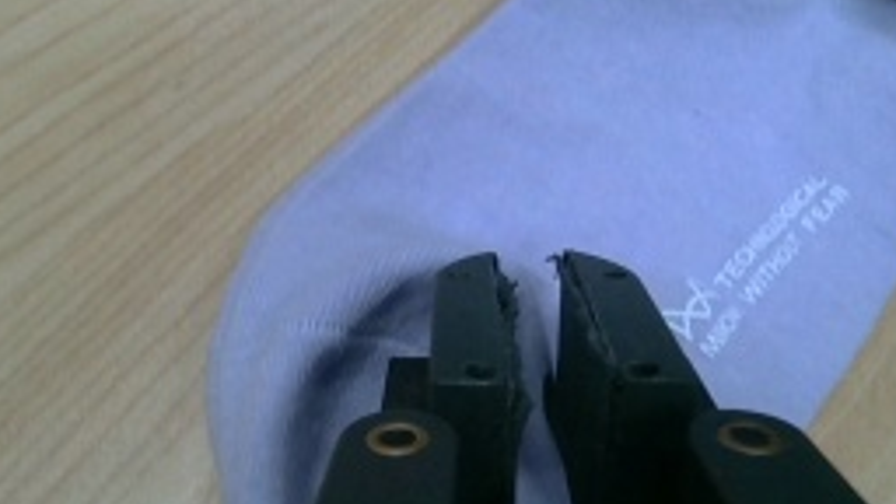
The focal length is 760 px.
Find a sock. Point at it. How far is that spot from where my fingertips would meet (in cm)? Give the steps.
Where the fingertips would meet: at (516, 327), depth ≈ 11.4 cm
Sock: at (722, 120), depth ≈ 12.5 cm
Forward = object depth - fingertip depth = 12.5 - 11.4 = 1.1 cm
Right of the fingertips ≈ 3.5 cm
Down from the fingertips ≈ -3.3 cm
Distance = √(forward² + right² + down²) = √(1.1² + 3.5² + (-3.3)²) = 4.9 cm
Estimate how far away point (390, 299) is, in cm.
9.6
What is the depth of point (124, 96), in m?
0.135
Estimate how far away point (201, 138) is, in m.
0.133
